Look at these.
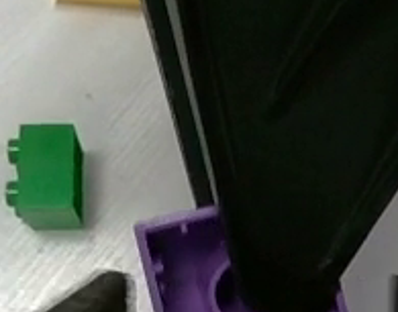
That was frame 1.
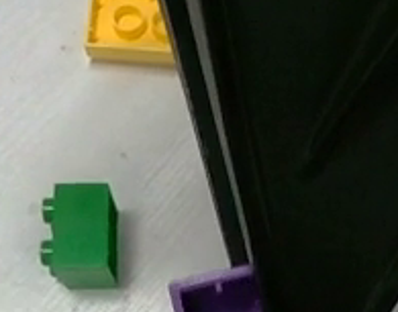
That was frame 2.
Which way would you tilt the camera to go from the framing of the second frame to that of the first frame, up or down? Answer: down
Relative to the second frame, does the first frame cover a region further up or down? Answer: down
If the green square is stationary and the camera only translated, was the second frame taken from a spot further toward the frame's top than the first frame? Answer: yes
